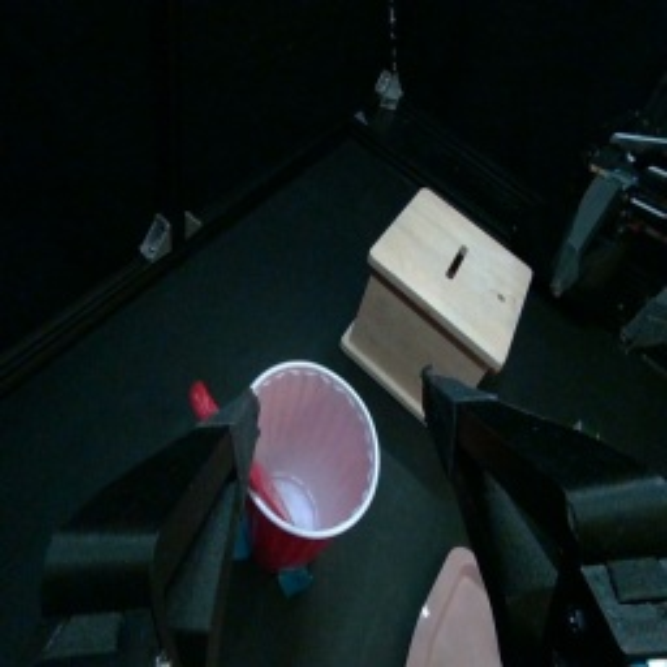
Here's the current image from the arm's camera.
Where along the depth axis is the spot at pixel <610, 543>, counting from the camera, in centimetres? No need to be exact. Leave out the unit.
7
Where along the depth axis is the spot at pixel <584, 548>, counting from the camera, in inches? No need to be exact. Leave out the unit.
3
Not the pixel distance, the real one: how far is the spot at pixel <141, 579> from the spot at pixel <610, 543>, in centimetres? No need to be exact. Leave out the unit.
8
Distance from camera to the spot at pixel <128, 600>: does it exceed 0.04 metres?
Yes.
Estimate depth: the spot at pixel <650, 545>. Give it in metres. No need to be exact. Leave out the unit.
0.07
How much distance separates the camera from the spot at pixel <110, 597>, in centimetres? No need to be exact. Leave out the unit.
7
